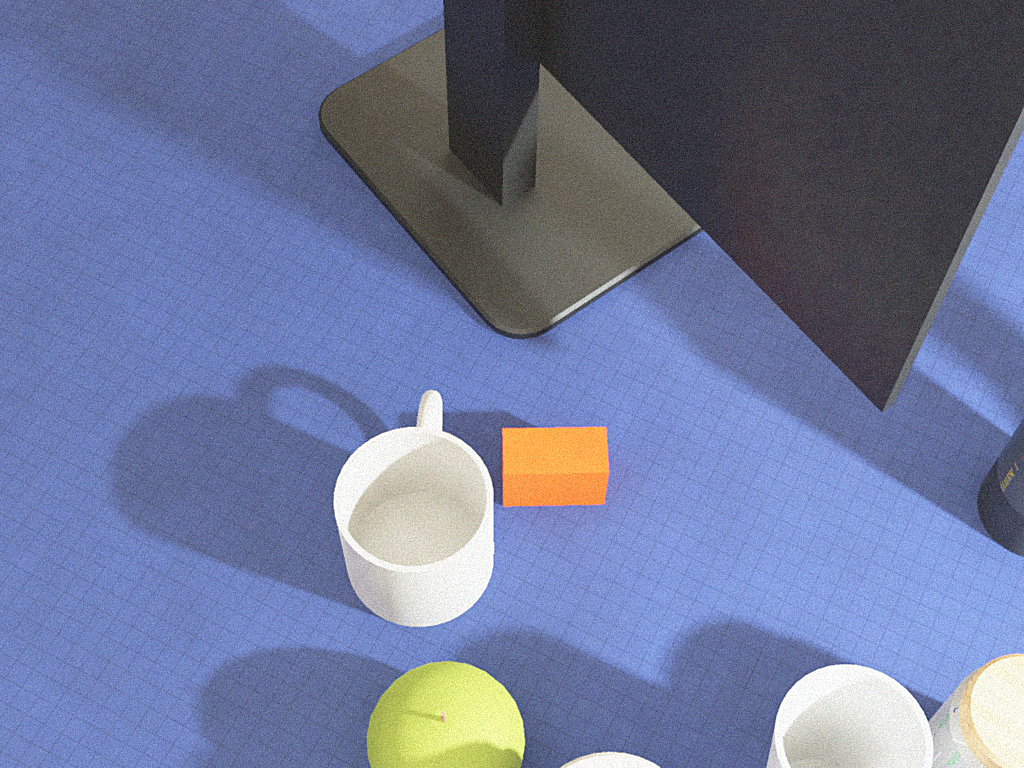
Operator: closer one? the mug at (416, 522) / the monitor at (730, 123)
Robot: The monitor.
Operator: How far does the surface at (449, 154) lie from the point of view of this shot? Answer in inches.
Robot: 38.1 inches.
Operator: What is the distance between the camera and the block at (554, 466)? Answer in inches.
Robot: 32.7 inches.
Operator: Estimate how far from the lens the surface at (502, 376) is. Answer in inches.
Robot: 35.6 inches.
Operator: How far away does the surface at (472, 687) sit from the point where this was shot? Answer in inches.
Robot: 29.4 inches.
